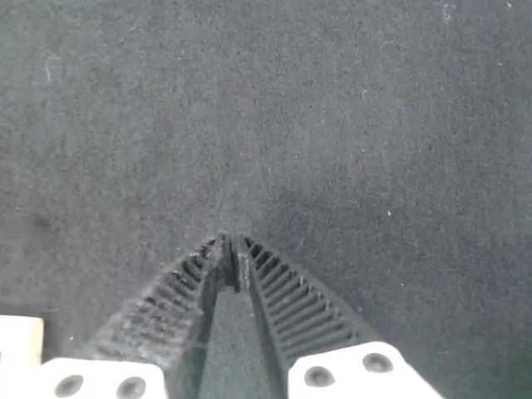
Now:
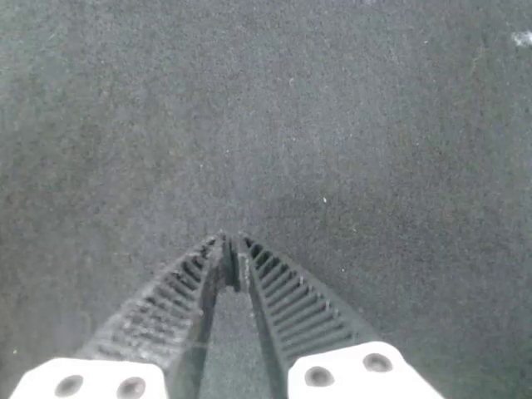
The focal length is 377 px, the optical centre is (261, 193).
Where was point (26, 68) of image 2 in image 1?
[103, 58]
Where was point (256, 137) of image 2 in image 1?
[325, 145]
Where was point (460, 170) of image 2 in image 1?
[525, 195]
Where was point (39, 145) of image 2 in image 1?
[111, 135]
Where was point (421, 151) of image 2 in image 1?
[489, 173]
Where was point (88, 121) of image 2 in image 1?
[161, 116]
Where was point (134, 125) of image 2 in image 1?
[206, 123]
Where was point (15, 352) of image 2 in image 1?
[71, 339]
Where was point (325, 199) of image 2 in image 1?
[389, 213]
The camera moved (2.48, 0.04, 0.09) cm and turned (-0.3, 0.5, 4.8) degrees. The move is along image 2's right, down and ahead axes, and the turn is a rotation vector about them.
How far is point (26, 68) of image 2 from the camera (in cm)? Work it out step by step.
In image 1: (103, 58)
Lens distortion: small
Without the rotation = (103, 58) rotated by (0.3, -0.5, -4.8) degrees = (88, 69)
Disparity in x = 88 − 26 = 62 px
Pixels from centre = 88 − 261 = -173 px
Depth = (focal length × move right − pixels from centre × move ahead) ÷ disparity = (377 × 2.48 − (-173) × 0.09) ÷ 62 = (934.96 − (-15.57)) ÷ 62 = 950.53 ÷ 62 = 15.3 cm
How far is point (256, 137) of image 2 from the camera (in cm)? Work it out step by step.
In image 1: (325, 145)
Lens distortion: small
Without the rotation = (325, 145) rotated by (0.3, -0.5, -4.8) degrees = (317, 138)
Disparity in x = 317 − 256 = 61 px
Pixels from centre = 317 − 261 = 56 px
Depth = (focal length × move right − pixels from centre × move ahead) ÷ disparity = (377 × 2.48 − 56 × 0.09) ÷ 61 = (934.96 − 5.04) ÷ 61 = 929.92 ÷ 61 = 15.2 cm
